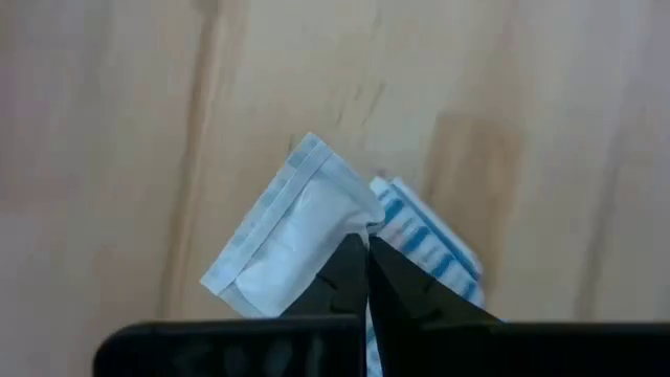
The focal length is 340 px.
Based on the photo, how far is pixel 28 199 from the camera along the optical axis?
0.15 m

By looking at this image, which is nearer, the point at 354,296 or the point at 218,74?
the point at 354,296

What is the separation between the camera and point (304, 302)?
0.07 m

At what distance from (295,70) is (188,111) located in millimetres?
52

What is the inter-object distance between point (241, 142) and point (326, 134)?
0.04 m

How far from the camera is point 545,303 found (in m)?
0.18

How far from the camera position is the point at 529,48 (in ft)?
0.56

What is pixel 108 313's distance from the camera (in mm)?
152

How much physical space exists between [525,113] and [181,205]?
6.82 inches

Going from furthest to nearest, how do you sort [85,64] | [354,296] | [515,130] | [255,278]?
1. [515,130]
2. [85,64]
3. [255,278]
4. [354,296]

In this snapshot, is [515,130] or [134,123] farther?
[515,130]

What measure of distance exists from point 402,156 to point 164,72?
0.377 ft

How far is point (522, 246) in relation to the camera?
17.5 centimetres

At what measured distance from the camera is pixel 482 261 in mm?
172

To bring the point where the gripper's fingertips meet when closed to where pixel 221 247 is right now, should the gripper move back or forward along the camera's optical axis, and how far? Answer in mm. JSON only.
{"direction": "forward", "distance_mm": 47}

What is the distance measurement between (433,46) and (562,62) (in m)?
0.07

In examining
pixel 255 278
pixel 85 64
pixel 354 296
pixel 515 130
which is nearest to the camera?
pixel 354 296

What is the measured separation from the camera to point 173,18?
0.490 feet

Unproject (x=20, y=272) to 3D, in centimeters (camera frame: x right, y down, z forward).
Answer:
(-13.9, 3.4, 14.7)

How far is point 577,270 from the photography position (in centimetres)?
17.9

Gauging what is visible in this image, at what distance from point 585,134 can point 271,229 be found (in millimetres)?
168

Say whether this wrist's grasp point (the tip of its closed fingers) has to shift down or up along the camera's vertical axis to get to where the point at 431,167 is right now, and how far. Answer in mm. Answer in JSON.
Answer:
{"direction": "up", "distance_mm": 33}

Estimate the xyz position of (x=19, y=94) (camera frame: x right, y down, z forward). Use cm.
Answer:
(-13.6, -4.3, 14.4)

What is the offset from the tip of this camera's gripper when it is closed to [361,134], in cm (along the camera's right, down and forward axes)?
(0.1, -4.8, 5.2)

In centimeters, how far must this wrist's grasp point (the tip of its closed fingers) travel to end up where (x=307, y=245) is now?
2.7

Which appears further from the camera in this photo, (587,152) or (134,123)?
(587,152)

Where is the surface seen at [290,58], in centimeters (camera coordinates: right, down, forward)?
(-2.2, -6.3, 15.6)
